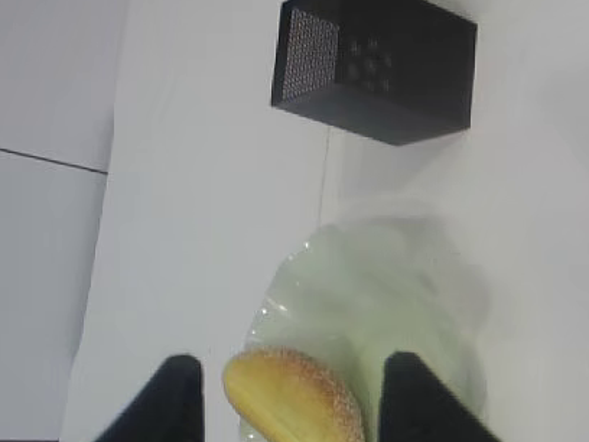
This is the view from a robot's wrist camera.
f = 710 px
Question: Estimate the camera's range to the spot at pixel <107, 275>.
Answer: around 1002 mm

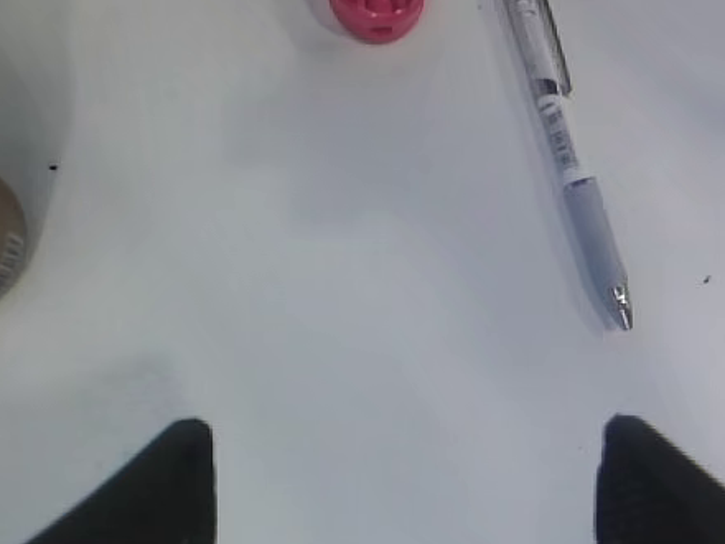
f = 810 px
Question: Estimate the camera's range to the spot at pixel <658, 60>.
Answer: around 307 mm

